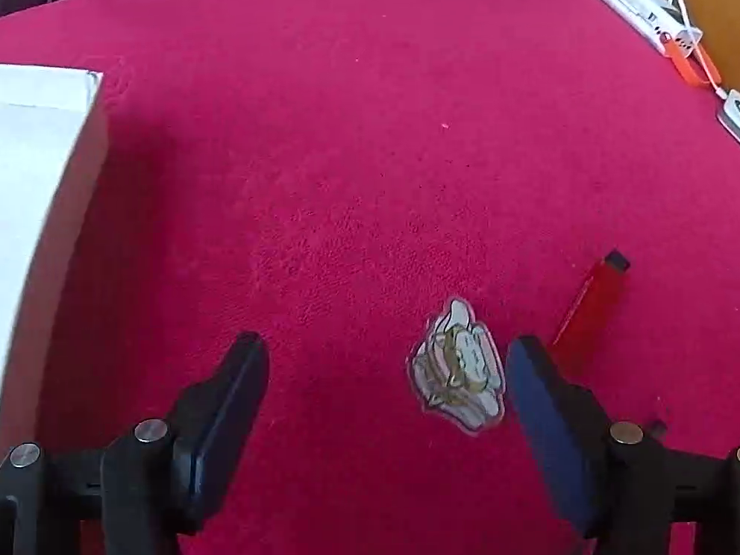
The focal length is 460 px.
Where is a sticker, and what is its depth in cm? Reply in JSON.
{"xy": [456, 371], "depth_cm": 13.8}
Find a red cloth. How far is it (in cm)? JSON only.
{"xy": [339, 145], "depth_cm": 19.6}
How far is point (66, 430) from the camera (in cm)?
10.5
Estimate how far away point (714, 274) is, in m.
0.222
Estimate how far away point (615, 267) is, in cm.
17.9
